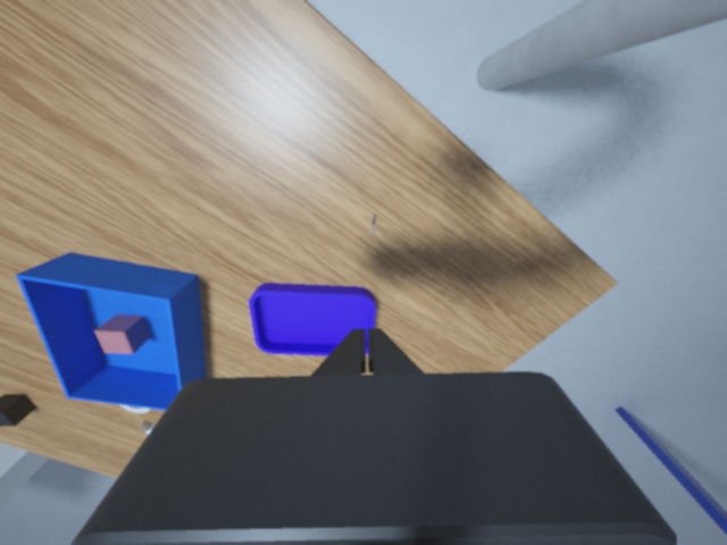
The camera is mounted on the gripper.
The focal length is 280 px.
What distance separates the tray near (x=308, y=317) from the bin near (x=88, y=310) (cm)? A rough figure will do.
about 30 cm

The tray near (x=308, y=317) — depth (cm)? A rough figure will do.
about 38 cm

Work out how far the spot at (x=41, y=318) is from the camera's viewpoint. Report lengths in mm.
about 319 mm

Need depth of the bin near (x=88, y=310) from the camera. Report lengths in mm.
about 379 mm

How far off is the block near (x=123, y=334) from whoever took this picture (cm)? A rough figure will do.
about 35 cm

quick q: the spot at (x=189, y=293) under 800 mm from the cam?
yep

